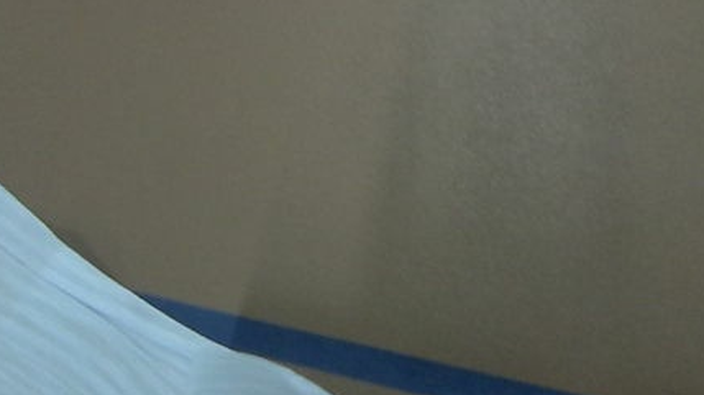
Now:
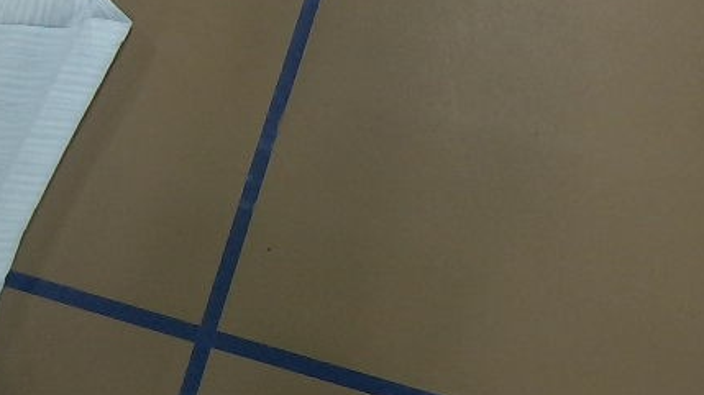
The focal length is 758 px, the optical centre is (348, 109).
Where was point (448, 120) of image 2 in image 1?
out of view
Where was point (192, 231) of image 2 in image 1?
out of view
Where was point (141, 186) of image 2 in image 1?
out of view
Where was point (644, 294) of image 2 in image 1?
[411, 94]
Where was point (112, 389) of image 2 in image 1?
out of view
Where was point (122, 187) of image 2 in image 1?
out of view
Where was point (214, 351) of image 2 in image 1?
out of view
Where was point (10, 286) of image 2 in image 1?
out of view
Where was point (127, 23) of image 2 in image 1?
out of view
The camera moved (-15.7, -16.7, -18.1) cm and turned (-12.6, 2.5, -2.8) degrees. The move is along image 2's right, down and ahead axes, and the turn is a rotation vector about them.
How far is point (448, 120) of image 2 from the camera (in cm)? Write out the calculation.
Same point in image 1: out of view, so can't triangulate
Depth ≈ 46.3 cm
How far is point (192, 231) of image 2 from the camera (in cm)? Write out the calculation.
Same point in image 1: out of view, so can't triangulate
Depth ≈ 45.2 cm
